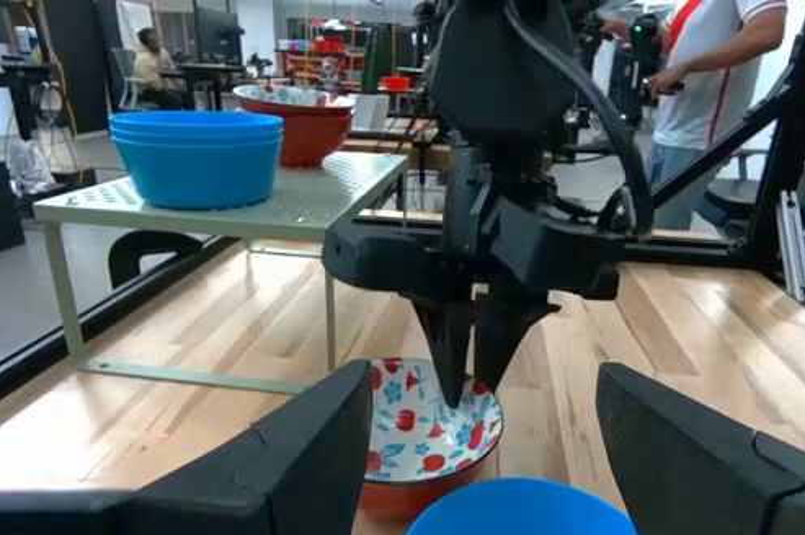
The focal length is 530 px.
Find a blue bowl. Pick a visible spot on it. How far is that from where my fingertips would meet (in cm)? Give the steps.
Where the fingertips would meet: pixel (495, 390), depth ≈ 11.0 cm
Blue bowl: pixel (190, 176), depth ≈ 35.9 cm
Ahead = object depth − fingertip depth = 35.9 − 11.0 = 24.9 cm
Right of the fingertips ≈ -18.5 cm
Down from the fingertips ≈ -10.2 cm
Distance = √(ahead² + right² + down²) = √(24.9² + (-18.5)² + (-10.2)²) = 32.7 cm
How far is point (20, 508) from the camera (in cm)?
3.4
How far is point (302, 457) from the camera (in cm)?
6.6
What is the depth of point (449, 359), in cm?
31.8
